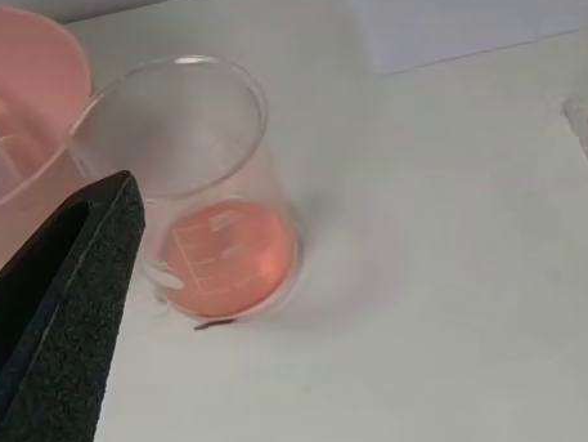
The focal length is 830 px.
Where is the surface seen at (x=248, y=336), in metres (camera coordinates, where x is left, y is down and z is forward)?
(0.021, 0.057, 0.418)

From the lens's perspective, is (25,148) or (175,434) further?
(25,148)

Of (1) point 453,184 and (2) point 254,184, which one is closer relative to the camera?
(2) point 254,184

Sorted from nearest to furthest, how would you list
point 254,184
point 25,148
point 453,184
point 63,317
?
point 63,317, point 254,184, point 453,184, point 25,148

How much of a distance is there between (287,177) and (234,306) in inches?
3.42

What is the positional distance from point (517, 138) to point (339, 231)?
0.382 feet

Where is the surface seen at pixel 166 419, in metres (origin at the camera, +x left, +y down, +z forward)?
(0.058, 0.093, 0.400)

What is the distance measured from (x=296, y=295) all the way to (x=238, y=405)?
2.47 inches

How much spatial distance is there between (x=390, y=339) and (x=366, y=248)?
2.16 inches

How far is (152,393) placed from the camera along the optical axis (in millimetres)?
409

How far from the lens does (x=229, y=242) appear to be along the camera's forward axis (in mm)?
389

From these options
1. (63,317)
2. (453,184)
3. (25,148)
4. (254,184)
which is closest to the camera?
(63,317)

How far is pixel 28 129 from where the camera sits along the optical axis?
489mm

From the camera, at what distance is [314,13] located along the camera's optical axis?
21.31 inches

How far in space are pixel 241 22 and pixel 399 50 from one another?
10.7 cm

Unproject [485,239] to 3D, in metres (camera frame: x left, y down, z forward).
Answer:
(-0.101, 0.010, 0.427)

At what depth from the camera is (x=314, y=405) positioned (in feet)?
1.285

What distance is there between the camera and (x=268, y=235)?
0.408 m

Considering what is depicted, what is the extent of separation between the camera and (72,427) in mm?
96

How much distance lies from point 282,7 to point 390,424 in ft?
0.963

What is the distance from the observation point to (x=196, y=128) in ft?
1.320

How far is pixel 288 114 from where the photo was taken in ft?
1.631
